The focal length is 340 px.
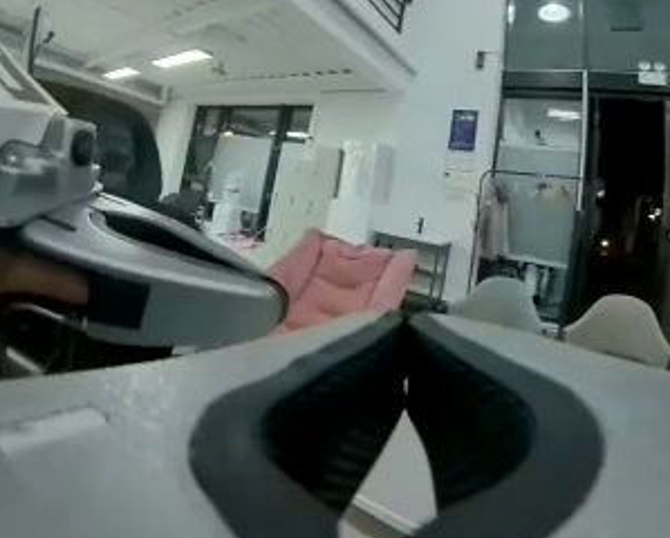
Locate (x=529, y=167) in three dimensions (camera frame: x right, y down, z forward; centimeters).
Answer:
(212.6, -101.0, 319.3)

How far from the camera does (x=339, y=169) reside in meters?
3.825

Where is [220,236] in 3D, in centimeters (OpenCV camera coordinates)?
(-173.1, -43.3, 519.4)

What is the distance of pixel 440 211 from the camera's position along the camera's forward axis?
352.9 cm

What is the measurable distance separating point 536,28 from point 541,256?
2.746m

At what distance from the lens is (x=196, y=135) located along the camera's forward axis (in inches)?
254.12

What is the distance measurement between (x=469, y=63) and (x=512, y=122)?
0.851m

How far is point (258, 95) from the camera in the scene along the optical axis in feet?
16.958

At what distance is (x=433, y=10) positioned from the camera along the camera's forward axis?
3.211 meters

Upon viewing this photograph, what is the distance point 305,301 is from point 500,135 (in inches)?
118.28

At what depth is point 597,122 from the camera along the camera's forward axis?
2.680 meters

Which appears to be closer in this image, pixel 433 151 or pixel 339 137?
pixel 433 151

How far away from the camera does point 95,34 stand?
3.719m

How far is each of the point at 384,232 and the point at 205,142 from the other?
175.98 inches

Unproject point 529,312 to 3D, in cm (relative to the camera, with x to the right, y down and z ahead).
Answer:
(97.7, 27.7, 162.8)

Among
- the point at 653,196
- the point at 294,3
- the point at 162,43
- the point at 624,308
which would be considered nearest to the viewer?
the point at 624,308

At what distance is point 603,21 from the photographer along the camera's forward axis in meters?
2.343

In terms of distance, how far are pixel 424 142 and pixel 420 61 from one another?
1.055m

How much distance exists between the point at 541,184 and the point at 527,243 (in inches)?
26.05

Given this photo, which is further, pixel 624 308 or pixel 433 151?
pixel 433 151

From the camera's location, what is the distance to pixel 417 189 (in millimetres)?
3644

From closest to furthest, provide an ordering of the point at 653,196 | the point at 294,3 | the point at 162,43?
the point at 294,3
the point at 653,196
the point at 162,43

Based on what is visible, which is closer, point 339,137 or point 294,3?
point 294,3
